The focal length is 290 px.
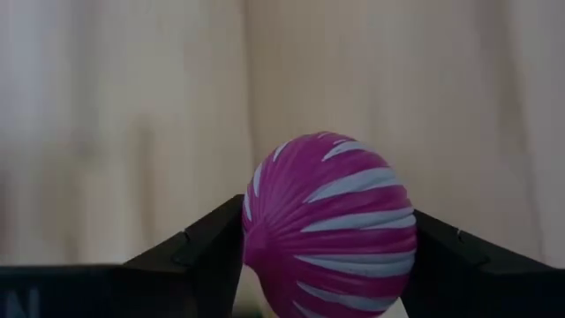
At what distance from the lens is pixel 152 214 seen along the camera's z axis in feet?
0.60

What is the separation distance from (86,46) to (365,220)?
0.747ft

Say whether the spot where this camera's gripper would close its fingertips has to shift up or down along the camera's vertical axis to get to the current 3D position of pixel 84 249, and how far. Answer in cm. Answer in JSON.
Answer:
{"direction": "down", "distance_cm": 4.1}

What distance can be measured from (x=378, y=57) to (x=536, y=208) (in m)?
0.10

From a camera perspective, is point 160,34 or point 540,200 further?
point 160,34

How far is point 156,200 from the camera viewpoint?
18.2 cm

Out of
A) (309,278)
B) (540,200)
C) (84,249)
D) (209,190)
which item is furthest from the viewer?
(84,249)

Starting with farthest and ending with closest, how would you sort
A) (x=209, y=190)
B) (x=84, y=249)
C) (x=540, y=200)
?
(x=84, y=249)
(x=209, y=190)
(x=540, y=200)

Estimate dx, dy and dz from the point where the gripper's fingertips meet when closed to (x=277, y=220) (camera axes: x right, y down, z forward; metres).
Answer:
(-0.012, -0.004, -0.035)

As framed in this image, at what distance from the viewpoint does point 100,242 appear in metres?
0.19

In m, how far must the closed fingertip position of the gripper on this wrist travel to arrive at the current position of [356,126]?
0.06

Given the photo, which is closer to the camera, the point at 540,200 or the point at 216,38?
the point at 540,200

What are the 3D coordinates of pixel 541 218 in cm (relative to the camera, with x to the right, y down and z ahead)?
(11.9, 2.6, 13.1)

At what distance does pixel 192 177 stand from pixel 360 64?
0.12 m

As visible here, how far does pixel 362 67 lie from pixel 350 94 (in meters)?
0.01

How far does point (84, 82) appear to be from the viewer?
0.20 meters

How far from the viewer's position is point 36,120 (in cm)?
21.0

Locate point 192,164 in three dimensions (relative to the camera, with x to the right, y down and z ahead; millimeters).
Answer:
(-57, 2, 176)

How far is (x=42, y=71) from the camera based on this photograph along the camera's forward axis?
8.27 inches

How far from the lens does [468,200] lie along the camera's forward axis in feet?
0.45

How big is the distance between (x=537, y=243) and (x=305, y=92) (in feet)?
0.44

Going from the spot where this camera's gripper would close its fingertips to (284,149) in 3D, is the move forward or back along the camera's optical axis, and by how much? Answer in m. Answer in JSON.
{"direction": "back", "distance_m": 0.025}

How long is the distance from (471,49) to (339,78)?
0.215ft

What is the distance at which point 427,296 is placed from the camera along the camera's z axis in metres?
0.07

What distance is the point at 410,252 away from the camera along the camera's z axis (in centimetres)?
7.2

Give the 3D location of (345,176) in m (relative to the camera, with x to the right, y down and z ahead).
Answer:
(0.016, 0.004, 0.075)

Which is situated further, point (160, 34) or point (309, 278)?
point (160, 34)
